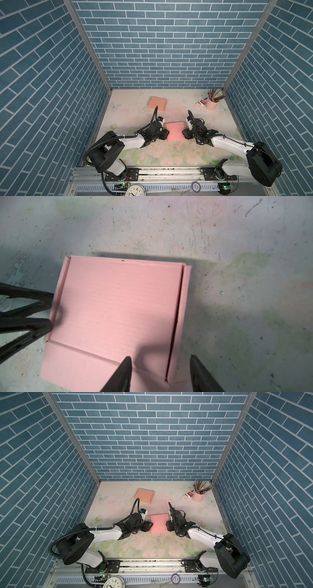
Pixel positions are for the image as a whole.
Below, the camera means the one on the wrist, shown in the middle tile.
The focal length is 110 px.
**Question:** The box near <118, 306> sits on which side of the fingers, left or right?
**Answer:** Left

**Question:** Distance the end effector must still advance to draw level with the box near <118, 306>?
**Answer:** Approx. 3.9 cm

